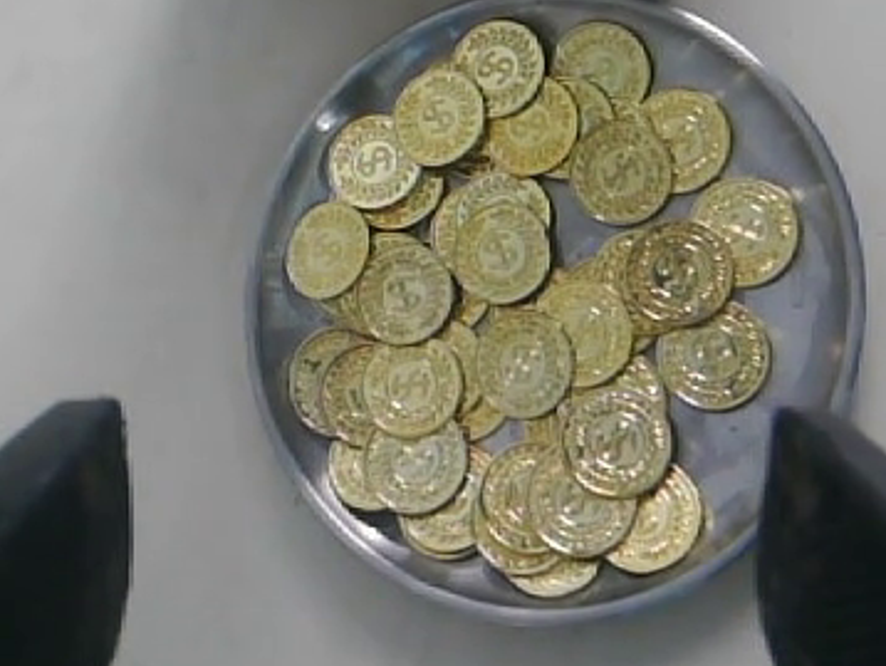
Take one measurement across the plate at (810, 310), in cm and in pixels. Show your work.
Real size ≈ 20.0 cm
Opposite edges: (366, 558), (738, 42)
Size in pixels = √((738 - 366)² + (558 - 42)²) = 636 px
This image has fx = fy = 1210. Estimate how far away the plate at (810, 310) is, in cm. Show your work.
Depth = focal length · real size / size in pixels = 1210 · 20.0 / 636 = 38.1 cm
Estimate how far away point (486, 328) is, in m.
0.399
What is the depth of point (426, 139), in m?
0.413
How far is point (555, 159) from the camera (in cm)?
40.1
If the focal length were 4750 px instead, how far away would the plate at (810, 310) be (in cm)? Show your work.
Depth = focal length · real size / size in pixels = 4750 · 20.0 / 636 = 149.4 cm
